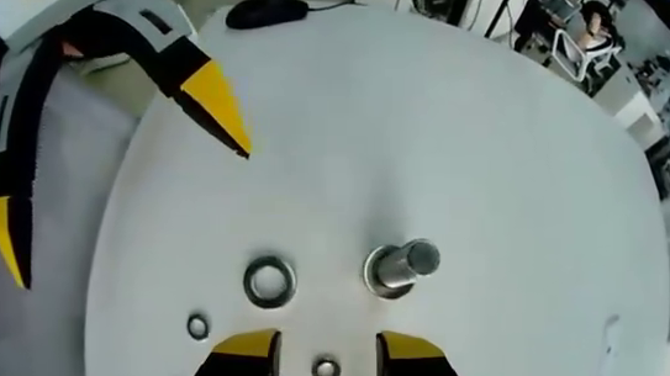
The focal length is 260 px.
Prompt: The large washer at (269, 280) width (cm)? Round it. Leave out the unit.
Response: 3

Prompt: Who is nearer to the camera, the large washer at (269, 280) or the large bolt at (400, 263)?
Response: large bolt

